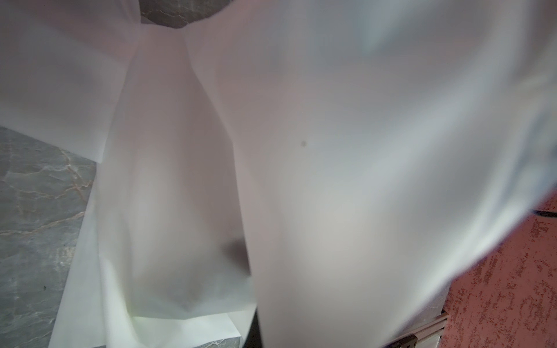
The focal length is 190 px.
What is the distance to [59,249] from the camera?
0.142 meters

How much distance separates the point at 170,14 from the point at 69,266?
0.189 metres

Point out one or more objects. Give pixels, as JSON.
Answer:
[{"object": "bag", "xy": [332, 150]}]

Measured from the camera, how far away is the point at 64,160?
134 mm

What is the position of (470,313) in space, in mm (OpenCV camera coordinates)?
(580, 394, 583)

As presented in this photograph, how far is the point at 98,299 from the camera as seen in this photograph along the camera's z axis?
157 millimetres

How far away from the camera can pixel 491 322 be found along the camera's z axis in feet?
1.788

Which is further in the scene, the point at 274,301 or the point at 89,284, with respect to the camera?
the point at 89,284

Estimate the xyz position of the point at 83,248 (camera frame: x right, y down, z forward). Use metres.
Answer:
(-0.146, 0.054, 0.148)

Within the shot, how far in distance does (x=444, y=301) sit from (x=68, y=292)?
0.835 m

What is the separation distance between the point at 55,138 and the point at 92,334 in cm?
14.9

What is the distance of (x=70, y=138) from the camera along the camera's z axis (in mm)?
131

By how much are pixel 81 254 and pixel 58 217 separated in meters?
0.030

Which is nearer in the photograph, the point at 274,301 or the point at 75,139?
the point at 274,301

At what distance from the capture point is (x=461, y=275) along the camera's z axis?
61.1 cm

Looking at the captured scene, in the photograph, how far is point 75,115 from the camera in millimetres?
129

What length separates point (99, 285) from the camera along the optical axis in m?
0.156

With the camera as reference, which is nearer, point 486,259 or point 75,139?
point 75,139
